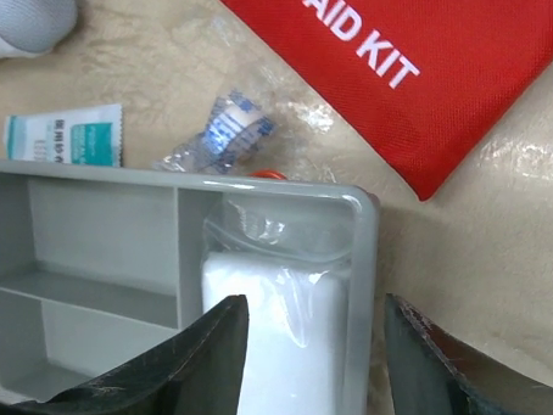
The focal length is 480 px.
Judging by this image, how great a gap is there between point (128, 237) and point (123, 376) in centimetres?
19.5

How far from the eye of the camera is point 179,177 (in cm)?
20.3

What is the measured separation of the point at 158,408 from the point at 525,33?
0.181 meters

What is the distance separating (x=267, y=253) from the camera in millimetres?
218

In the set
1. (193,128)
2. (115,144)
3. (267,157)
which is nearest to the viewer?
(267,157)

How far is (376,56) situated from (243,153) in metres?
0.079

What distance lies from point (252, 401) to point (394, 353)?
4.29 inches

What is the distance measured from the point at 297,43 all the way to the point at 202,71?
0.070 metres

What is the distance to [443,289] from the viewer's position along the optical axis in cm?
21.3

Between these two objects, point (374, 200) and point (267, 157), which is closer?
point (374, 200)

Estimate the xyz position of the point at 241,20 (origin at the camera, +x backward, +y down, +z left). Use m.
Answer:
(-0.247, -0.092, 0.017)

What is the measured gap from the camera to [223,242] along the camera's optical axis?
0.225m

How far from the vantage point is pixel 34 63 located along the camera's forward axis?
0.332 m

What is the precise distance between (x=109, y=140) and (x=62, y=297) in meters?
0.096

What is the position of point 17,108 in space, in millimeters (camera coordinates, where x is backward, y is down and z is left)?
(-340, -65, 172)

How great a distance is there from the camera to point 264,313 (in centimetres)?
20.4

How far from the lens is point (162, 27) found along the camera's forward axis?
286 millimetres

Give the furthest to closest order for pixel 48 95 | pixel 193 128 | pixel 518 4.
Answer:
pixel 48 95, pixel 193 128, pixel 518 4

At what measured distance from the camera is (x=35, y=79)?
33.2 cm

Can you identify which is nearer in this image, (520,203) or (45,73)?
(520,203)

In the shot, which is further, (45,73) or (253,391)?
(45,73)

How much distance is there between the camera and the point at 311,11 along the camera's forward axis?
21.7cm

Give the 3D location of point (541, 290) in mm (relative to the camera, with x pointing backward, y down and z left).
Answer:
(-195, 35, -114)
